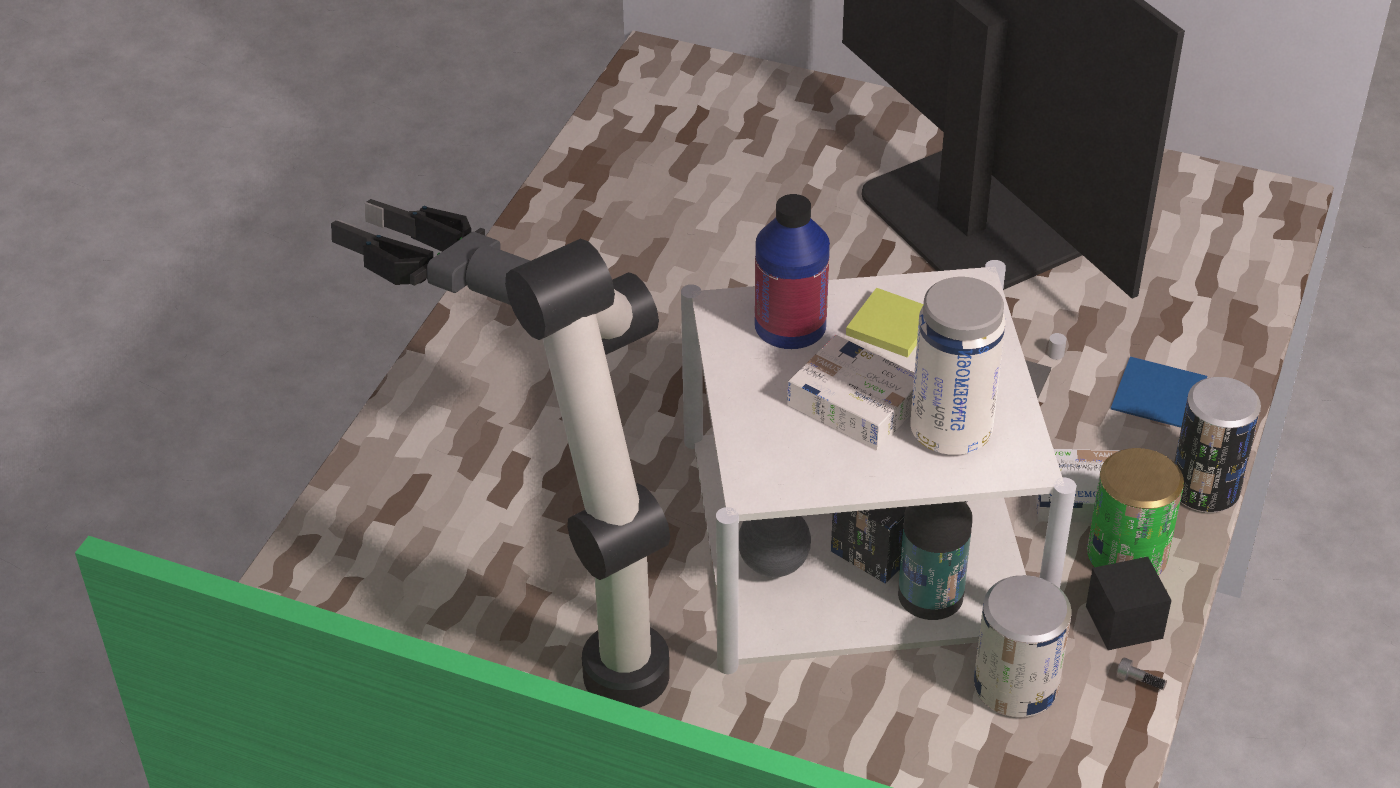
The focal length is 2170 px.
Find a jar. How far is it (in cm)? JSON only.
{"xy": [957, 365], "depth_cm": 175.2}
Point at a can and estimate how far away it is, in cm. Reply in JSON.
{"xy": [1135, 508], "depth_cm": 191.2}
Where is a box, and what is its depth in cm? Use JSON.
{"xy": [853, 391], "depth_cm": 184.5}
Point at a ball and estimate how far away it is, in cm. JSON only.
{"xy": [774, 545], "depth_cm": 194.0}
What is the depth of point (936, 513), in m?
1.867
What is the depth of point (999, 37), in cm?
215.4
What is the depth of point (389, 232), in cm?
343.6
